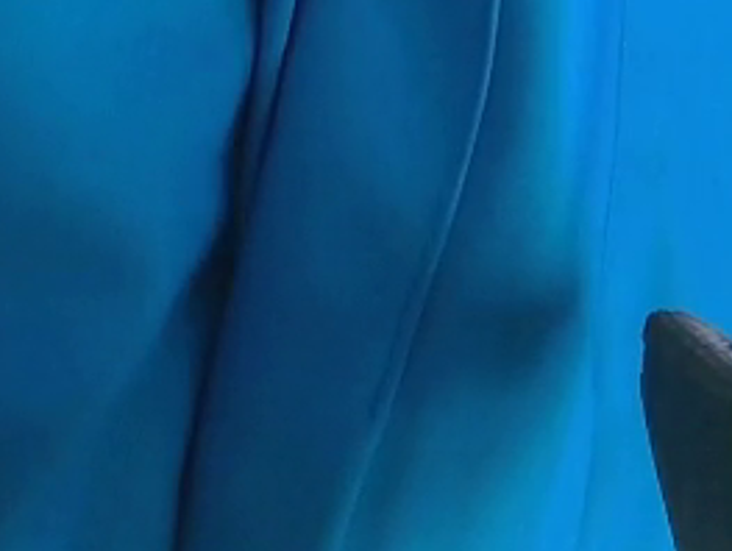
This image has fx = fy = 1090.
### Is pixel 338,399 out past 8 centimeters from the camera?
yes

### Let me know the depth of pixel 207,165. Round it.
It's roughly 13 centimeters from the lens.

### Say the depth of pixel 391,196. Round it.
I'd say 14 centimeters.

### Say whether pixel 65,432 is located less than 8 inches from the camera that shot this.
yes

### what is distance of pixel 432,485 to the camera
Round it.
Around 15 centimeters.

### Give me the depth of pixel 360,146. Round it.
14 centimeters or so.

